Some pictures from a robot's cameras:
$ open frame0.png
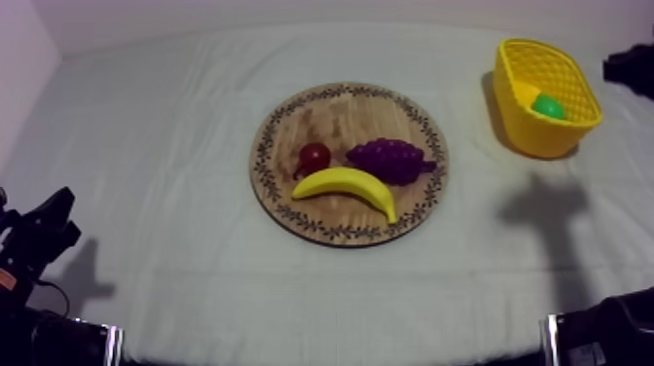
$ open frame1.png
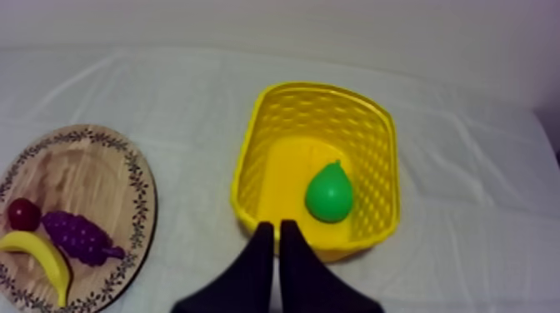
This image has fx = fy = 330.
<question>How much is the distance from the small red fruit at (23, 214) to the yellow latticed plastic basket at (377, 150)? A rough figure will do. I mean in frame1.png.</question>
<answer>49 cm</answer>
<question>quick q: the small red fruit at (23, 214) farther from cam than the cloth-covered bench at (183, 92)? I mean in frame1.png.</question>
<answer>No</answer>
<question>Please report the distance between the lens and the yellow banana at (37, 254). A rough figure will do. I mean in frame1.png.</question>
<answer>31 cm</answer>
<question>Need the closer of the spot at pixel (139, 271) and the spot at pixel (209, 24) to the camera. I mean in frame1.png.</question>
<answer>The spot at pixel (139, 271)</answer>
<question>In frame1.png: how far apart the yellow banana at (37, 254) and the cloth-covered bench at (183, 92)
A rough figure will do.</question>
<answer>34 cm</answer>
